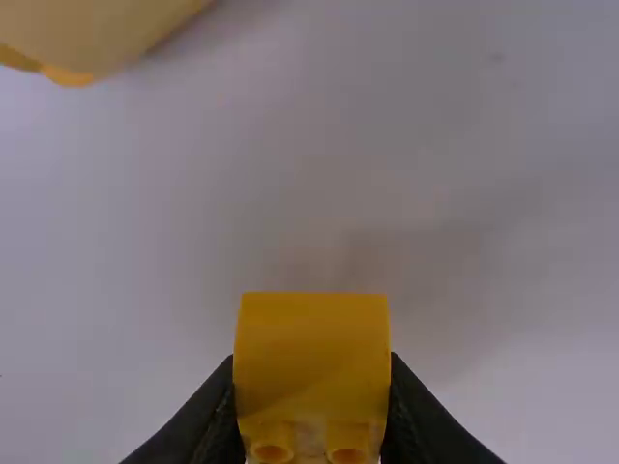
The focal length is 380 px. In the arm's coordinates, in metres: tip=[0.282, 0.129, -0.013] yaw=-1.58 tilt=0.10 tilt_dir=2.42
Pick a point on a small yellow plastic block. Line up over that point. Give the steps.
Small yellow plastic block: at (312, 337)
Spot straight below the gripper: (313, 375)
Offset right in the image ≈ 0.001 m
Offset up in the image ≈ 0.021 m
Image right, in the arm's axes = (cos(yaw), sin(yaw)) = (cos(-1.58), sin(-1.58)) = (-0.009, -1.000)
Image up, in the arm's axes = (-sin(yaw), cos(yaw)) = (1.000, -0.009)
Move = offset right × image right + offset up × image up = 0.001 × (-0.009, -1.000) + 0.021 × (1.000, -0.009) = (0.021, -0.001) m
New position = tip + move = (0.282, 0.129) + (0.021, -0.001) = (0.303, 0.128) m
Length of the move = √(0.021² + (-0.001)²) = 0.021 m
Lined up before the move (within 0.02 m)? 0.021 ≥ 0.02, so no
